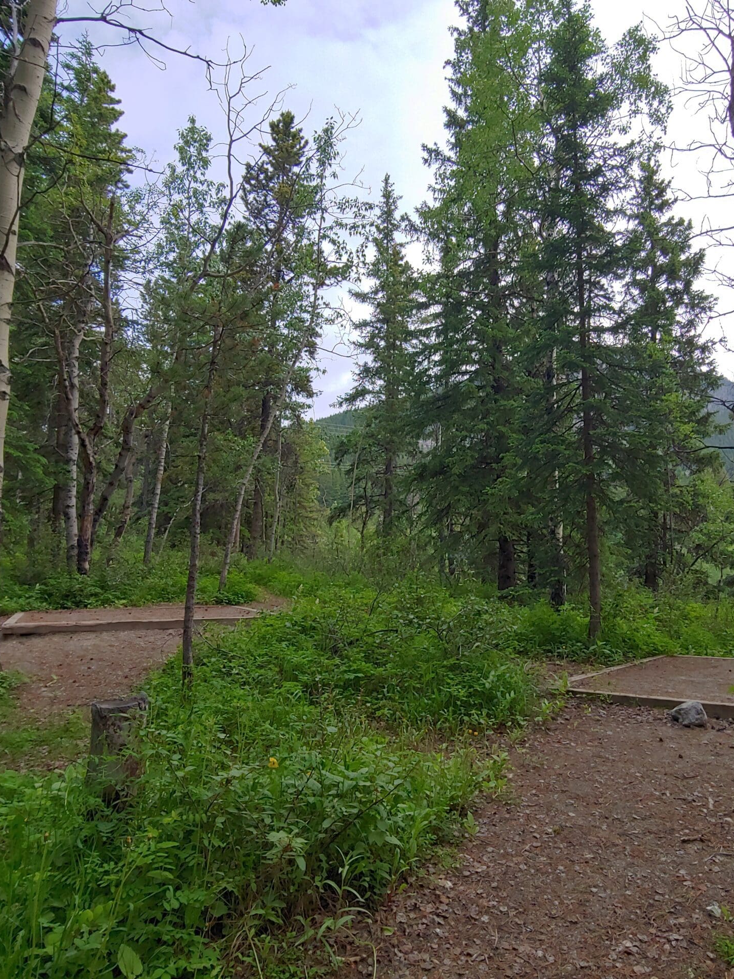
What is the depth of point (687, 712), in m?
5.547
